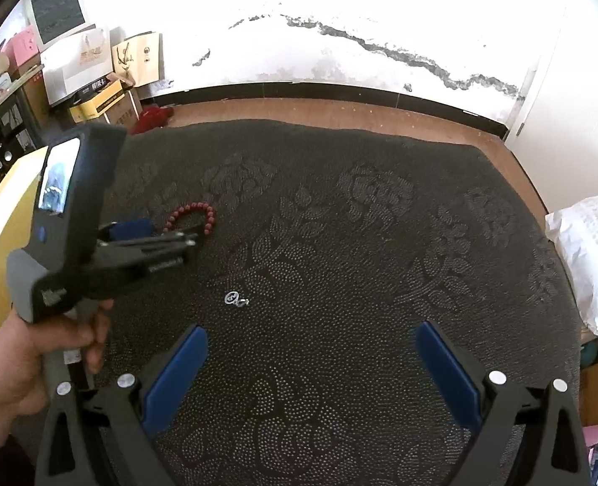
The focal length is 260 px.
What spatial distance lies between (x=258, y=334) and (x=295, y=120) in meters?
1.217

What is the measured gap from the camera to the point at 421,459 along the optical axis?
0.410 feet

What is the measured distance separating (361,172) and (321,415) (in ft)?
0.852

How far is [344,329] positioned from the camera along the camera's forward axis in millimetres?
192

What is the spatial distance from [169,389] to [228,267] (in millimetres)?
157

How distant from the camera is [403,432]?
0.141 meters

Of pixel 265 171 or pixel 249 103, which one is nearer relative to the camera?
pixel 265 171

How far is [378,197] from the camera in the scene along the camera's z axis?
10.73 inches

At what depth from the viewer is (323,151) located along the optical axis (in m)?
0.320

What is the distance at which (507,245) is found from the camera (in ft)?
0.774

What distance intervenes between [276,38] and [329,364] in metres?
1.482

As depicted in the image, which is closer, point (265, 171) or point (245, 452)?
point (245, 452)

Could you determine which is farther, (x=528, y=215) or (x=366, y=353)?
(x=528, y=215)

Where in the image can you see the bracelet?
[194,214]

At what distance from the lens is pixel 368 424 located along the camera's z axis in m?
0.148

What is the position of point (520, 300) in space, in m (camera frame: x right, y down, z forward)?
(0.236, 0.059, 0.195)

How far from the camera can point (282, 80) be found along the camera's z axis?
1267mm

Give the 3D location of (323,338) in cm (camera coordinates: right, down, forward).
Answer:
(1.8, 7.3, 18.8)
